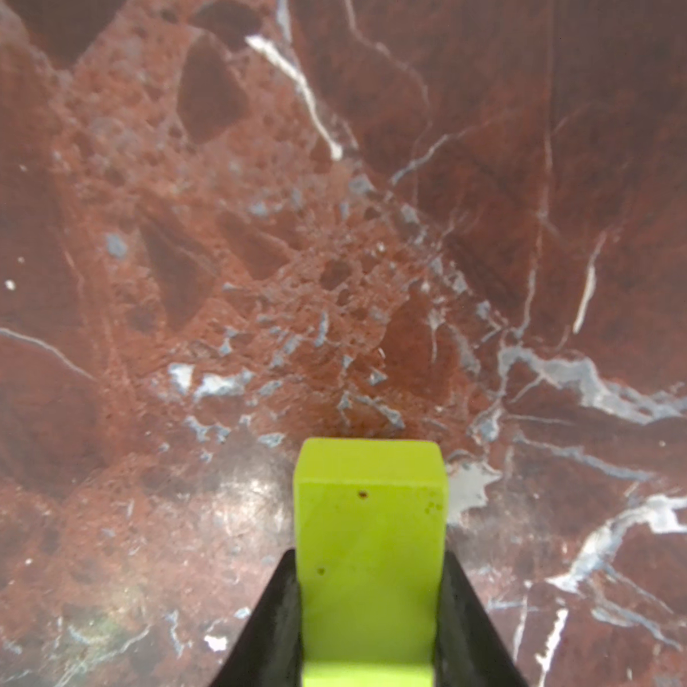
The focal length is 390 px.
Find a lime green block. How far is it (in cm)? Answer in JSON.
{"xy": [368, 488], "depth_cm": 7.8}
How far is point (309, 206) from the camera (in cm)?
8.3
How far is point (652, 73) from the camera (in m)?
0.07
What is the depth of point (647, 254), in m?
0.08
